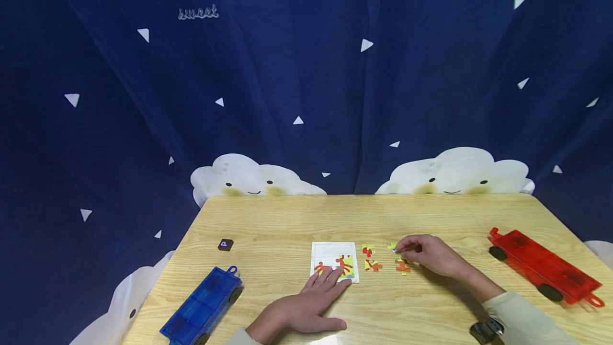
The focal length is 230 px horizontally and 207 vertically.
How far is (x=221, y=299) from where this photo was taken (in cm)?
46.0

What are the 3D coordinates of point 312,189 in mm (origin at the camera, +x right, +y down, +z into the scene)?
(27, 61, 718)

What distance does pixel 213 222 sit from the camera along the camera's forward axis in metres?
0.68

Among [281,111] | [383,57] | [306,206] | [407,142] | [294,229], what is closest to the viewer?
[383,57]

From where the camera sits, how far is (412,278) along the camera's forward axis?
0.50 metres

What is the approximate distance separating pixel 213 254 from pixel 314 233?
0.888ft

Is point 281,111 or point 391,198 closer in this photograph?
point 281,111

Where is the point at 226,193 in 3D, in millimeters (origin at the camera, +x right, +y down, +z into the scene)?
(-256, 78, 757)

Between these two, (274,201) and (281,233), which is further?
(274,201)

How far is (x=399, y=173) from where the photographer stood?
651mm

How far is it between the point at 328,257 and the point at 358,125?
0.35 m

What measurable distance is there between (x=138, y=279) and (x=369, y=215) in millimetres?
578

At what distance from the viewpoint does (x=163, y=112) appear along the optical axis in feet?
1.75

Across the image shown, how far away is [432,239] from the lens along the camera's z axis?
47.2 centimetres

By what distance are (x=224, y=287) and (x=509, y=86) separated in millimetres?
724

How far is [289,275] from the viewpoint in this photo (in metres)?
0.53

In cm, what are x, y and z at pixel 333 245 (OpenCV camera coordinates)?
(7.6, 20.5, 57.7)

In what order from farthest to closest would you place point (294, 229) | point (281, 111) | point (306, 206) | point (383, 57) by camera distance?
point (306, 206)
point (294, 229)
point (281, 111)
point (383, 57)

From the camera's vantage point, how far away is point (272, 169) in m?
0.66

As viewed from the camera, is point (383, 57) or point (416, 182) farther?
point (416, 182)

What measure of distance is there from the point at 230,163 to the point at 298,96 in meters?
0.30

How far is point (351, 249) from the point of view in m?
0.56

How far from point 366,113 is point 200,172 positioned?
0.51 meters
